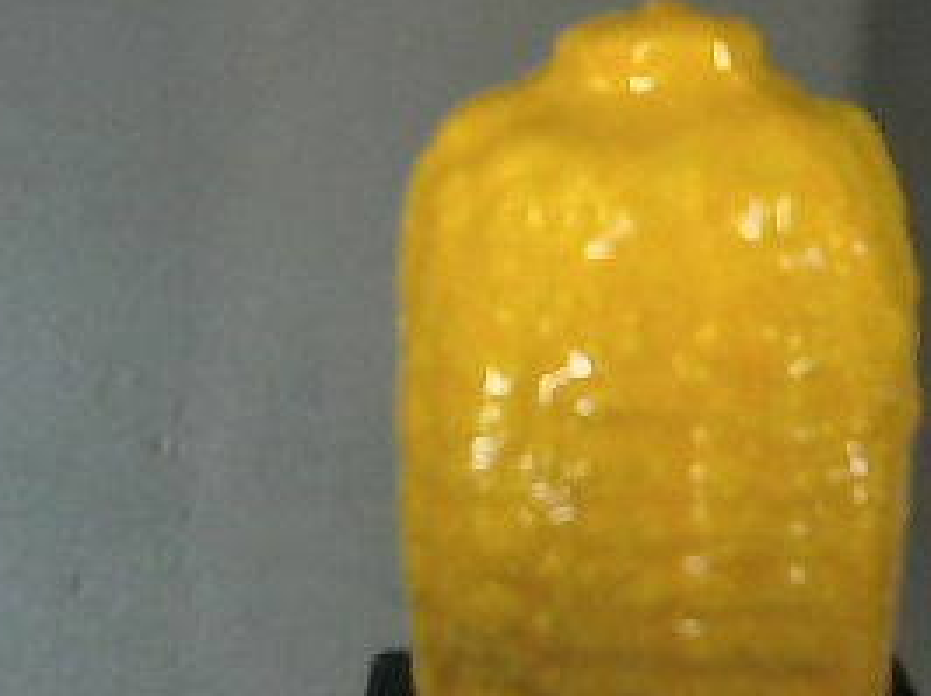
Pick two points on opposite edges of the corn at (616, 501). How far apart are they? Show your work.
Real size ≈ 4.1 cm
Endpoints: (400, 501), (908, 501)
Size in pixels = 908 − 400 = 508 px
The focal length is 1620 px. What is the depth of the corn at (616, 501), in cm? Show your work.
Distance from the camera = focal length × real size ÷ size in pixels = 1620 × 4.1 ÷ 508 = 13.1 cm
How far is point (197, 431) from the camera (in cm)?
24.2
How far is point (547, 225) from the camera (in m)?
0.129
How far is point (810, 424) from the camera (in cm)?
12.6
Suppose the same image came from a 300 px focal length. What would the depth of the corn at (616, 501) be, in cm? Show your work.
Distance from the camera = focal length × real size ÷ size in pixels = 300 × 4.1 ÷ 508 = 2.4 cm
